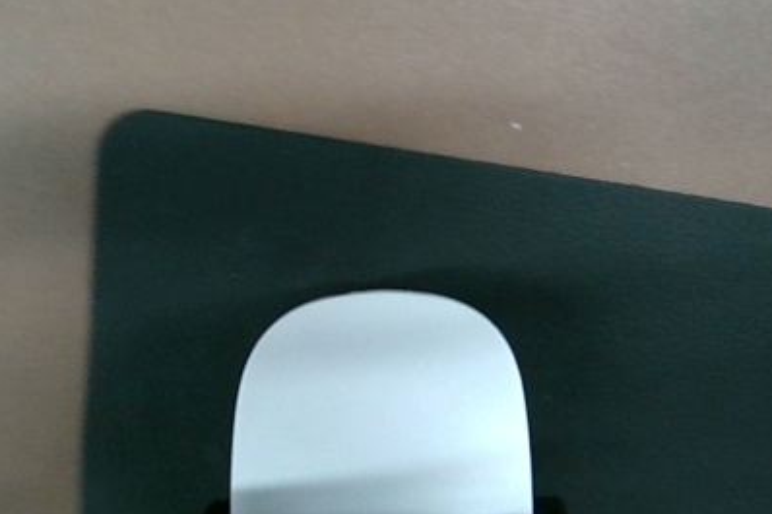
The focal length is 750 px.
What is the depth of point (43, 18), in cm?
15.7
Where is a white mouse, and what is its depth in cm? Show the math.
Pixel: (383, 416)
Endpoints: (229, 501), (534, 497)
Apparent size = sqrt((534 - 229)^2 + (501 - 497)^2) = 305 px
True size: about 5.8 cm
Depth = focal length * true size / apparent size = 750 * 5.8 / 305 = 14.3 cm
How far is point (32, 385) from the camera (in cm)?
17.7
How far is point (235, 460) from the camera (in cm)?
14.2
